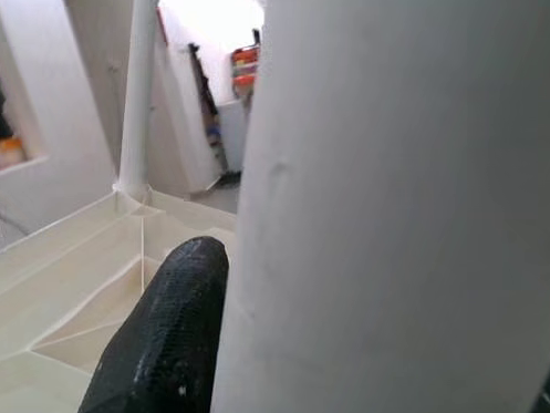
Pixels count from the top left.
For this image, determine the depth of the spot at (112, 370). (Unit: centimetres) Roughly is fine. About 6 centimetres.
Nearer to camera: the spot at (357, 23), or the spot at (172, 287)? The spot at (357, 23).
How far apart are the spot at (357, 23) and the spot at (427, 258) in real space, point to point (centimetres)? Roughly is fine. About 3 centimetres.
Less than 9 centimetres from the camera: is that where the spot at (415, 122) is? Yes.
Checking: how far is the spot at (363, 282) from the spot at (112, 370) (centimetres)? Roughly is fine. About 4 centimetres.
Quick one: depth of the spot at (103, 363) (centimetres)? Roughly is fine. About 6 centimetres.
